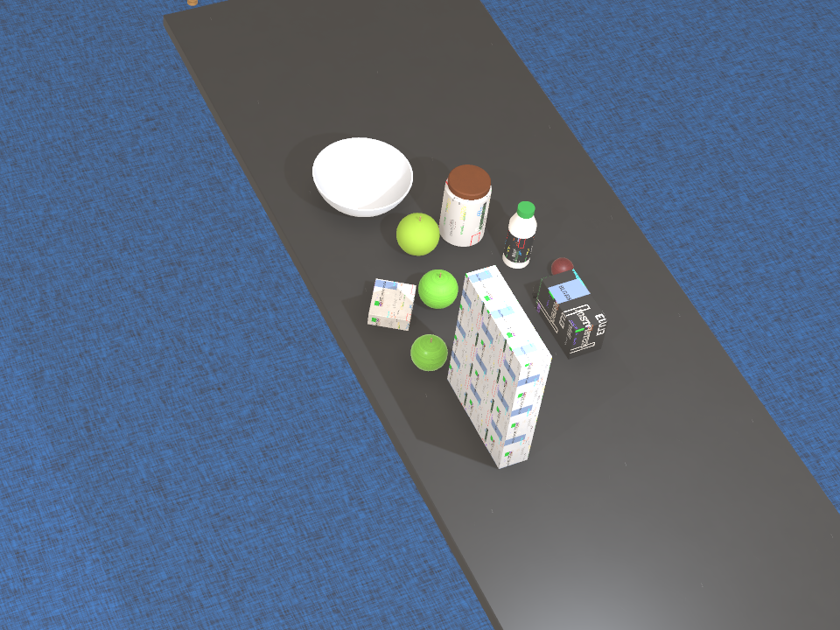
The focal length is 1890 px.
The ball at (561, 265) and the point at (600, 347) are 0.6 feet apart.
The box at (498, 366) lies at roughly 9.7 feet from the camera.
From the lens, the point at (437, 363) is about 10.3 feet away.
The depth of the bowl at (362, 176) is 11.3 feet.
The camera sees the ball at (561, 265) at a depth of 10.9 feet.
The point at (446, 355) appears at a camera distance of 10.4 feet.
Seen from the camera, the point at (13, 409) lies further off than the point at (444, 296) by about 3.0 feet.
